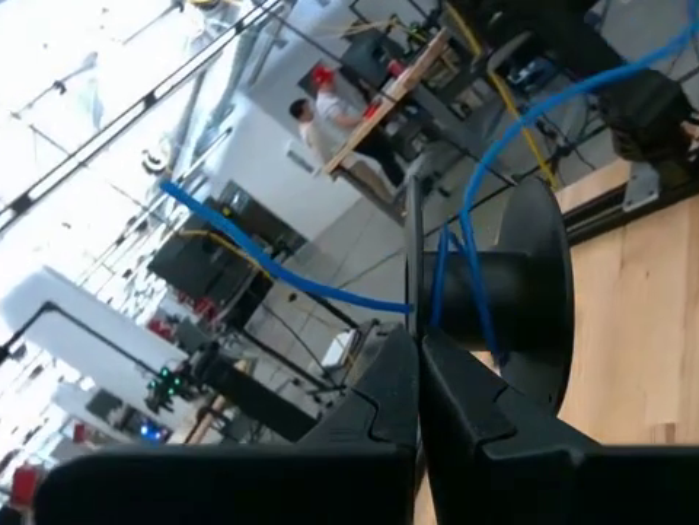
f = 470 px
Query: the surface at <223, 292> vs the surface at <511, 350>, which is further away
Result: I think the surface at <223, 292>.
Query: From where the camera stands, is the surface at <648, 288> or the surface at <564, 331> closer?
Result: The surface at <564, 331> is in front.
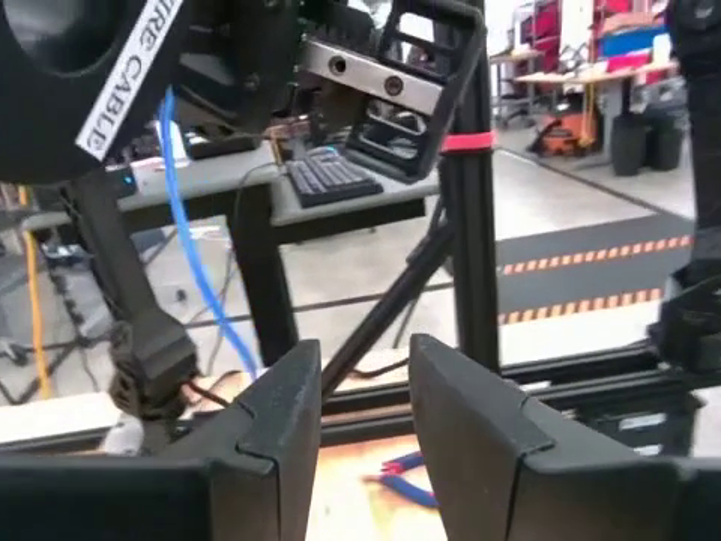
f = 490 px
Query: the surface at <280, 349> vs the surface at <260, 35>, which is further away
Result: I think the surface at <280, 349>.
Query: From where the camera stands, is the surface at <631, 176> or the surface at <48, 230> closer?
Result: The surface at <48, 230> is in front.
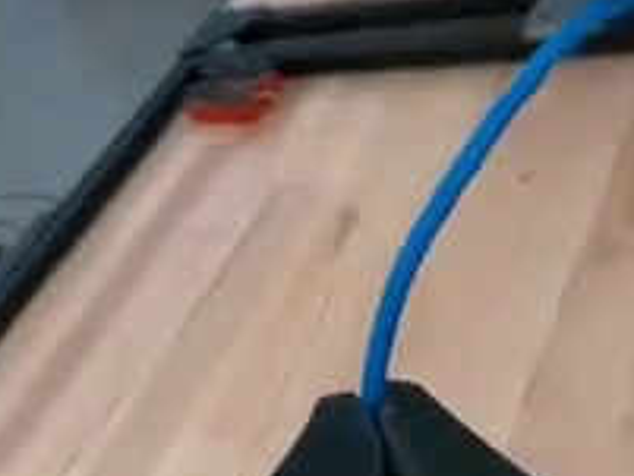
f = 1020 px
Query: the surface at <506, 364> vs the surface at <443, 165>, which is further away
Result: I think the surface at <443, 165>.
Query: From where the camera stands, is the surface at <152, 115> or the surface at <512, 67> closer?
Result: The surface at <512, 67> is in front.
